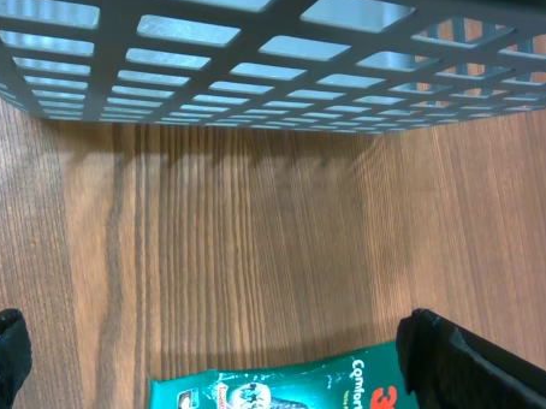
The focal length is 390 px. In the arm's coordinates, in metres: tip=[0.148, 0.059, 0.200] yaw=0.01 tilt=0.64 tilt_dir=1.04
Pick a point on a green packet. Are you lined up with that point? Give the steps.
Green packet: at (352, 380)
Spot straight below the gripper: (113, 259)
Offset right in the picture ≈ 0.207 m
Offset up in the picture ≈ -0.110 m
Picture right, in the arm's axes = (cos(yaw), sin(yaw)) = (cos(0.01), sin(0.01)) = (1.000, 0.010)
Picture up, in the arm's axes = (-sin(yaw), cos(yaw)) = (-0.010, 1.000)
Move = offset right × picture right + offset up × picture up = 0.207 × (1.000, 0.010) + (-0.110) × (-0.010, 1.000) = (0.208, -0.108) m
Target = tip + move = (0.148, 0.059) + (0.208, -0.108) = (0.356, -0.049) m
Length of the move = √(0.208² + (-0.108)²) = 0.234 m
Lined up (within 0.02 m)? 0.234 ≥ 0.02, so no
